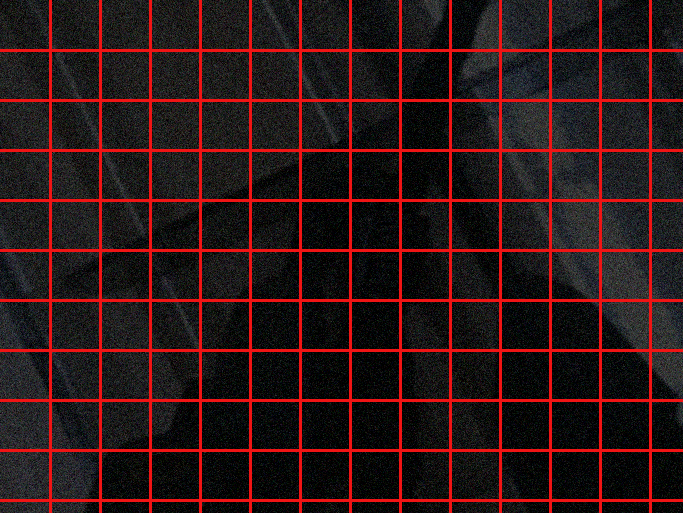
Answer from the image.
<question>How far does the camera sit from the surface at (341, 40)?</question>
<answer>14.1 centimetres.</answer>
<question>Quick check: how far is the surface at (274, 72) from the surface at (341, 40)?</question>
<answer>1.4 centimetres.</answer>
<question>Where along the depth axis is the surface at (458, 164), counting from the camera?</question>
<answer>13.9 centimetres.</answer>
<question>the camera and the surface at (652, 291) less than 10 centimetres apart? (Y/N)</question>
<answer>N.</answer>
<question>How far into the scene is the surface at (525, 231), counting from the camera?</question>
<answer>13.8 centimetres.</answer>
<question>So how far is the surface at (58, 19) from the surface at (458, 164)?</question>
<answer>7.6 centimetres.</answer>
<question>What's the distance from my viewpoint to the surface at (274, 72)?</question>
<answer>14.0 centimetres.</answer>
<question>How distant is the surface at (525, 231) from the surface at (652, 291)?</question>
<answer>2.6 centimetres.</answer>
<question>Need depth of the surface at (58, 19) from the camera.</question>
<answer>13.9 centimetres.</answer>
